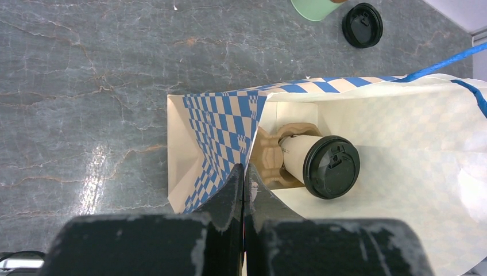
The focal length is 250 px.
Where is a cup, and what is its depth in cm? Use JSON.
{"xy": [321, 161], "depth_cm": 32.0}
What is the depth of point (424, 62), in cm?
65.9
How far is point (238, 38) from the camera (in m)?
0.435
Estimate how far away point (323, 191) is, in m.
0.326
